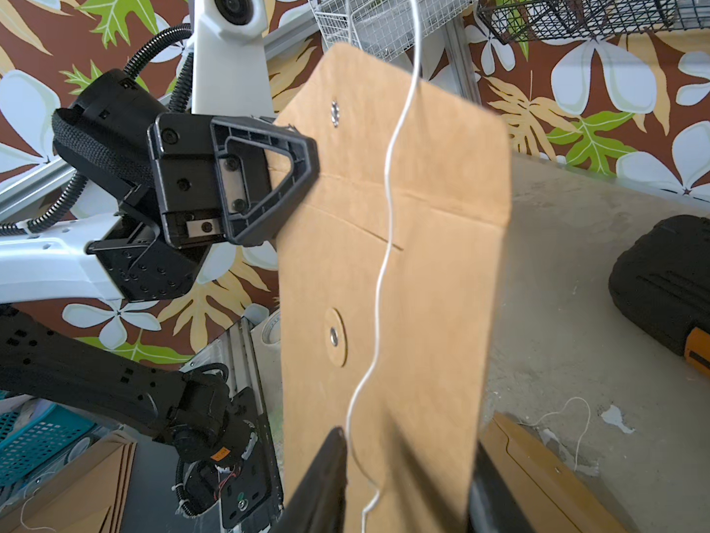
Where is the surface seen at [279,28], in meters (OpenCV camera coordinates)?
(-0.129, -0.392, 0.592)

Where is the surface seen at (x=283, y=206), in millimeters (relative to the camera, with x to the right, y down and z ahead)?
(-36, -29, 178)

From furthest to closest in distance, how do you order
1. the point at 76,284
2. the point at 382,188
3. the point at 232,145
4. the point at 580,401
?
the point at 580,401 > the point at 76,284 > the point at 232,145 > the point at 382,188

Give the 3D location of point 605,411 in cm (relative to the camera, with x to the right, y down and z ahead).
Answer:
(28.3, 15.3, 34.5)

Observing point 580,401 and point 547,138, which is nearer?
point 580,401

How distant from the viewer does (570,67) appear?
0.530m

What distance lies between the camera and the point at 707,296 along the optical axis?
11.88 inches

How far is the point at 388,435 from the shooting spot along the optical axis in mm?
102

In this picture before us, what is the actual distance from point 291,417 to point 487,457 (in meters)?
0.161

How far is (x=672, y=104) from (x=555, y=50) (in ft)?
0.687

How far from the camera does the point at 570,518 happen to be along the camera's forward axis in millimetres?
306

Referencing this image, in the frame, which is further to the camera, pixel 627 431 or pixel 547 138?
pixel 547 138

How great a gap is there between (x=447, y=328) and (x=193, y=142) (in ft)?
0.605

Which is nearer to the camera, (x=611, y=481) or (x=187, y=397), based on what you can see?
(x=611, y=481)

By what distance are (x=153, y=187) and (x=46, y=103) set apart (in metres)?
0.465

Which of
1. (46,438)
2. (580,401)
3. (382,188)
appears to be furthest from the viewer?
(46,438)

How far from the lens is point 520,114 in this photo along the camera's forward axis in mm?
697

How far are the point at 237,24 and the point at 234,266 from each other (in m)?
0.603

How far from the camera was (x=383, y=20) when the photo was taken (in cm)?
53.3

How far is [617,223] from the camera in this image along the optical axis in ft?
1.595

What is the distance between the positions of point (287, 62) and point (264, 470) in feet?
2.124

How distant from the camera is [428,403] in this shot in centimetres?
8.1

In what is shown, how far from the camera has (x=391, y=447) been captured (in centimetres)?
10.0
